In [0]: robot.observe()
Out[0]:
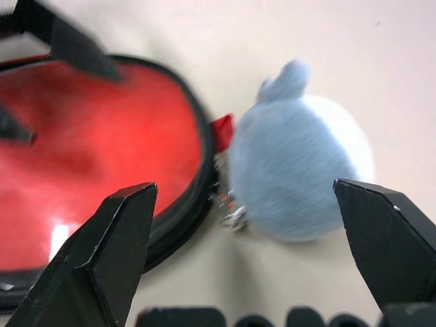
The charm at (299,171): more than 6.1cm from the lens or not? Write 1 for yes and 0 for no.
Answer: 1
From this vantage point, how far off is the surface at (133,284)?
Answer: ~7.7cm.
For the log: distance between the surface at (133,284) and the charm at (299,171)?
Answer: ~8.0cm.
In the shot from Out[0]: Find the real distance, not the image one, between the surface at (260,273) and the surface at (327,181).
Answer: ~6.2cm.
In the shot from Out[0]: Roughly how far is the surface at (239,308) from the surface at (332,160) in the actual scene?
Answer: ~8.6cm.
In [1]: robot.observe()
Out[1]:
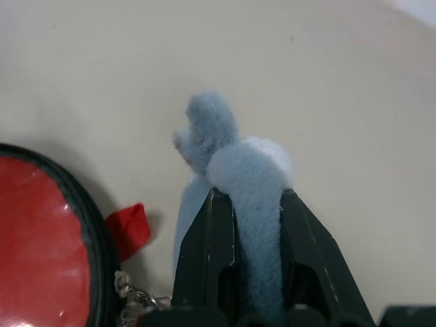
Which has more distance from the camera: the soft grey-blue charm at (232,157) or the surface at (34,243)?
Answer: The surface at (34,243).
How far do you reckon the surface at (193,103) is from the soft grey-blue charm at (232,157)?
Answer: ~2.2cm.
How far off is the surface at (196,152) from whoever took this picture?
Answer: ~9.4cm.
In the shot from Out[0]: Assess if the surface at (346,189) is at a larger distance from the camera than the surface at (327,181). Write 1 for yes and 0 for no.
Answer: 0
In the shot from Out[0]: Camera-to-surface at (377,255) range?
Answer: ~7.7cm.
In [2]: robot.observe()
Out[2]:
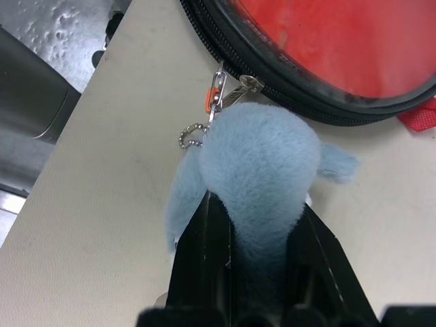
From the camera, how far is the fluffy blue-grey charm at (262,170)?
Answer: ~6.8cm.
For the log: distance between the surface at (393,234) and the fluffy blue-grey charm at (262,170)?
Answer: ~13.9cm.
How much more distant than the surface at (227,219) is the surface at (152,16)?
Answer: ~7.4cm.
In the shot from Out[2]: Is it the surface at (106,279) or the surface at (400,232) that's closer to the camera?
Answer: The surface at (106,279).
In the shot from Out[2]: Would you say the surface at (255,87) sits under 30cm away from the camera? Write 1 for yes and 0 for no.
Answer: 1
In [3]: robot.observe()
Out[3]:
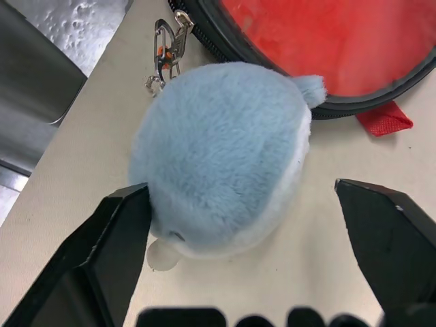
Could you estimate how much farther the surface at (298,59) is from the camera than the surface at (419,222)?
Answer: ~8.5cm.
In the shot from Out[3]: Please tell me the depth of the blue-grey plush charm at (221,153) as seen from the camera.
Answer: ~8.5cm.
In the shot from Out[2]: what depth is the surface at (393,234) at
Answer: ~16.2cm.
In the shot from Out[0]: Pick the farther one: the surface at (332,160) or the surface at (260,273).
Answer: The surface at (260,273).
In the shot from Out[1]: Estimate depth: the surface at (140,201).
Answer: ~15.5cm.
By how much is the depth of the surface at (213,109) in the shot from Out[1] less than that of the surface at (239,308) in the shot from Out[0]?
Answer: 5.0cm.
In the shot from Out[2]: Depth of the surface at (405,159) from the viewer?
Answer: ~16.3cm.
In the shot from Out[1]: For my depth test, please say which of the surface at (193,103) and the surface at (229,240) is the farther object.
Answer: The surface at (193,103).
